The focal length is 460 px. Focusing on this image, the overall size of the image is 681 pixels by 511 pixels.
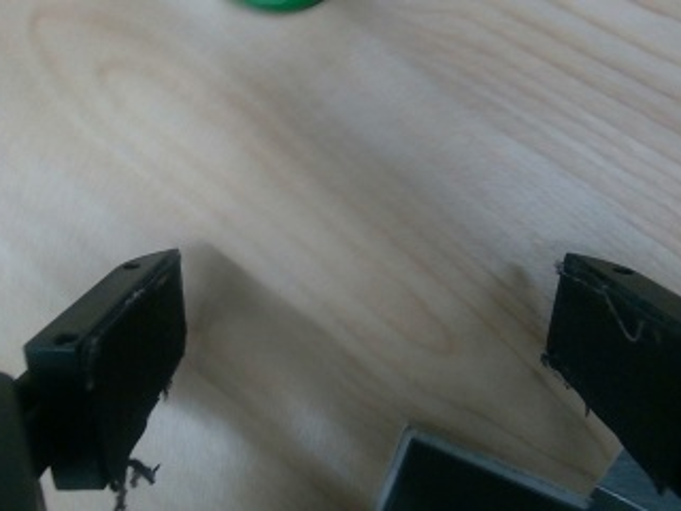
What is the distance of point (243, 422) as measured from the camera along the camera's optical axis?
4.04 inches

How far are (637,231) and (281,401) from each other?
90 millimetres

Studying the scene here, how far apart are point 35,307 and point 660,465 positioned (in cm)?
12.3

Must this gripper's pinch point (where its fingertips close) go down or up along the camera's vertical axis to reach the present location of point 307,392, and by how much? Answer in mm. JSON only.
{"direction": "down", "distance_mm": 24}

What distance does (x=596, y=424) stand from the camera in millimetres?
106

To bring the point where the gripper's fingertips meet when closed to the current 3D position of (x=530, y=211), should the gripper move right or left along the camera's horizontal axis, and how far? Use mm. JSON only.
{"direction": "right", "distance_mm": 40}

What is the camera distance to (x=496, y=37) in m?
0.111

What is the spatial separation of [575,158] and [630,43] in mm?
31

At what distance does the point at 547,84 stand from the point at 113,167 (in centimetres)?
10.4

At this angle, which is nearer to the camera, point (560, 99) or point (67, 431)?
point (67, 431)

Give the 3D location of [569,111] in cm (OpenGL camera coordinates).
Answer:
(5.4, 3.4, -11.1)

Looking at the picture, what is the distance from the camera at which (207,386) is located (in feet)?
0.337

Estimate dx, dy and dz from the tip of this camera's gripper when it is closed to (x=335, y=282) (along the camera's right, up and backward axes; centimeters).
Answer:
(-0.5, 0.0, 0.7)

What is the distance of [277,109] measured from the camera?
10.8 centimetres

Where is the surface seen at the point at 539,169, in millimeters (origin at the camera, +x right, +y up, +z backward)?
(46, 20, -109)

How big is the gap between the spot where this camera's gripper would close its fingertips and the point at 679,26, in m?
0.098

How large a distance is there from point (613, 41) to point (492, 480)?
106mm

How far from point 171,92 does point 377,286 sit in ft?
0.217

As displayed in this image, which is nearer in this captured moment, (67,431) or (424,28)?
(67,431)

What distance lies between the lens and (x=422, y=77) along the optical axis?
0.110 meters

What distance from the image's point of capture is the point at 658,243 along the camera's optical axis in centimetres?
10.9

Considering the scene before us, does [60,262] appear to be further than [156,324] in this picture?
Yes

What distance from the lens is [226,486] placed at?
101 millimetres

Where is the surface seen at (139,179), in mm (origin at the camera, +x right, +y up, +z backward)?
(-47, 18, -105)

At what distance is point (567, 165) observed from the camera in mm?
110
